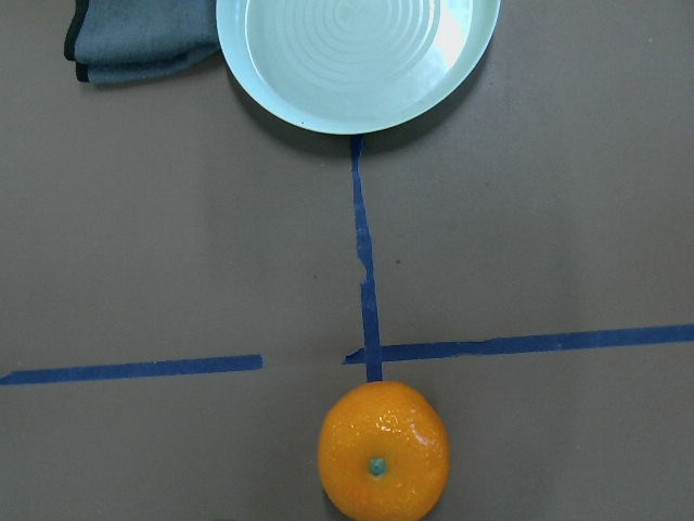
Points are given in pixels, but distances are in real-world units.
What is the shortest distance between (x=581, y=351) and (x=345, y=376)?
0.472 ft

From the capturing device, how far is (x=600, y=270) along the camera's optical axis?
0.303 m

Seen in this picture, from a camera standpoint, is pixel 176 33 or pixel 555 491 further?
pixel 176 33

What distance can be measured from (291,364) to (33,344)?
0.615 ft

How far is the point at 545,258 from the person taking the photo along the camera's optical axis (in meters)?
0.308

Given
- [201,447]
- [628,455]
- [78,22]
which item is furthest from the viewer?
[78,22]

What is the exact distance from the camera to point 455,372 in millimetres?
308

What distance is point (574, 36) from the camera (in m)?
0.320

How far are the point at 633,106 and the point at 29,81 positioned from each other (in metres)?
0.424

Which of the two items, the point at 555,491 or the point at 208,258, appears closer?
the point at 555,491

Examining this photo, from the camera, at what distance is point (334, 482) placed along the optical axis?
0.859 ft

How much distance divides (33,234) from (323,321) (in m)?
0.223

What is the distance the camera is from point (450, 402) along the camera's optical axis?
30.7cm

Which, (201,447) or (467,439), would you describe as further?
(201,447)

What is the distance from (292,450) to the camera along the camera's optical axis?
31.8 centimetres

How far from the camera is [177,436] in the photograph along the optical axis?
1.083 ft

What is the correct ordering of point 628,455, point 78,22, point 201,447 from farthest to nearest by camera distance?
point 78,22 > point 201,447 > point 628,455

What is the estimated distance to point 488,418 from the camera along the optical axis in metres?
0.303

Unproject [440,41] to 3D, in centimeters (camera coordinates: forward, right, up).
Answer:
(32.9, 6.1, 14.3)

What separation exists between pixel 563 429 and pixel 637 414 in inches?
1.68

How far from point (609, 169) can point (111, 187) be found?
0.333m

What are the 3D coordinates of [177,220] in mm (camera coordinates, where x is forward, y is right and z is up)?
(347, -118, 26)

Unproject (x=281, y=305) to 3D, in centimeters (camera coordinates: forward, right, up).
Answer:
(32.9, -4.4, -3.1)
